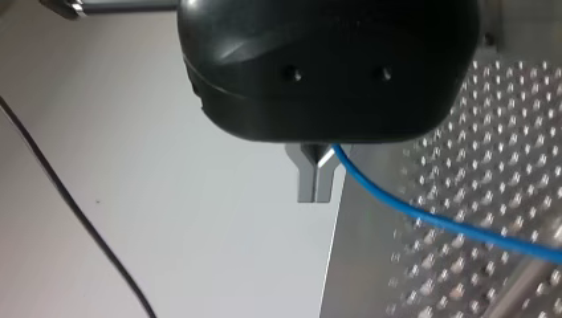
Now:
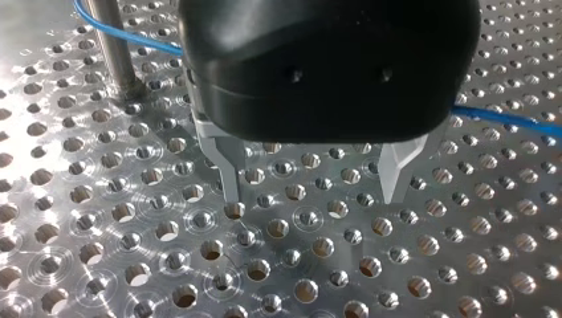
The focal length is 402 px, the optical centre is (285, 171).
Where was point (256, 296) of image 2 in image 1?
out of view
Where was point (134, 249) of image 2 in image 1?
out of view
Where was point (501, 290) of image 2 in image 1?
out of view
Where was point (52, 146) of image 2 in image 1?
out of view
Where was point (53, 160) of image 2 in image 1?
out of view
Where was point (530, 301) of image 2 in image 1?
out of view
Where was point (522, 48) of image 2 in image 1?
out of view
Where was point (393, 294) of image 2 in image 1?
out of view
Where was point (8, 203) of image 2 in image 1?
out of view
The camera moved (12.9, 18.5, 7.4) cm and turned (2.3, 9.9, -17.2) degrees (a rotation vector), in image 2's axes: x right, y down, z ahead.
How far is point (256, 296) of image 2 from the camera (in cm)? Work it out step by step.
Match in image 1: out of view, so can't triangulate
Depth ≈ 15.1 cm
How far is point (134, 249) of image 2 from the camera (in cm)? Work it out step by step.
Match in image 1: out of view, so can't triangulate
Depth ≈ 15.7 cm
